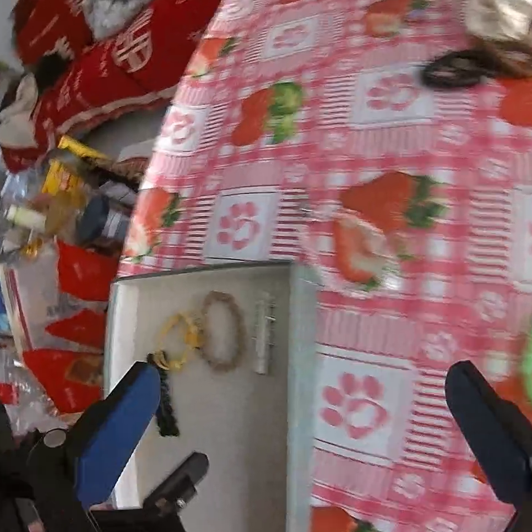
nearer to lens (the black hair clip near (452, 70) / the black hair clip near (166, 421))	the black hair clip near (452, 70)
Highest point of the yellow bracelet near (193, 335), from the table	1.5cm
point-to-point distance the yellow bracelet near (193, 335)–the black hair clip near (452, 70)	31.1cm
